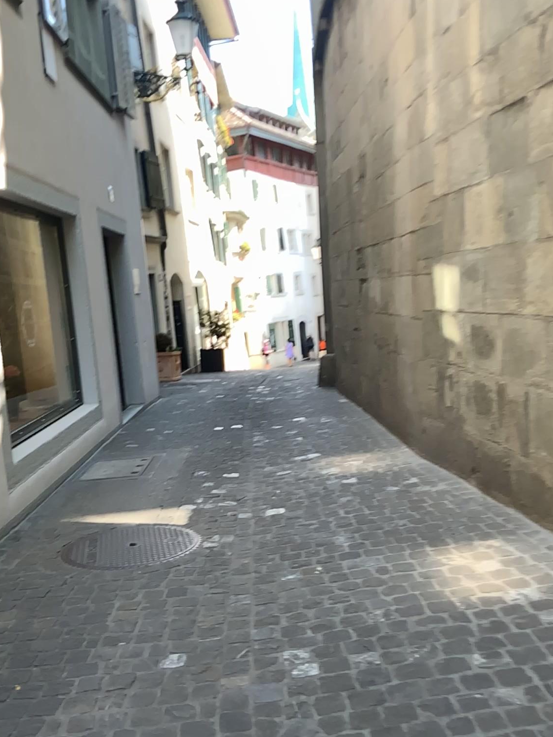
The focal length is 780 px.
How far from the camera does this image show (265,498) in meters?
4.88

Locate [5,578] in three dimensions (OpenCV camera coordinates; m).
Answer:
(-1.30, 1.01, 3.72)

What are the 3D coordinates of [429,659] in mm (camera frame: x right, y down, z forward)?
(511, 970, 2587)

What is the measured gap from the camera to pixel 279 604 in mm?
3193

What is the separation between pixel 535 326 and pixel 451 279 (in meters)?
1.13

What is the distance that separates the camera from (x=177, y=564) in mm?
3790

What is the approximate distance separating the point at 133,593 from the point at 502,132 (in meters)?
2.82

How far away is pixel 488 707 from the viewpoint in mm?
2280

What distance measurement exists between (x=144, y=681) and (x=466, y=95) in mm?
3416

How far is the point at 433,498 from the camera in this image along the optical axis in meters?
4.45

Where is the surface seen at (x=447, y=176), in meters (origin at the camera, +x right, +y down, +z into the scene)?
(1.03, -1.15, 4.69)

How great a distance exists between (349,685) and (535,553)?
1.31 metres

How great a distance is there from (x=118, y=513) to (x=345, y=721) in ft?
8.91

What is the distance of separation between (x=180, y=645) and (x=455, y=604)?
1056mm

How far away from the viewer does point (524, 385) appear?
382 cm

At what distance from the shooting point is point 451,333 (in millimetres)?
4790

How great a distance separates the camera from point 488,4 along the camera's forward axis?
158 inches

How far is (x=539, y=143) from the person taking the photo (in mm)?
3519
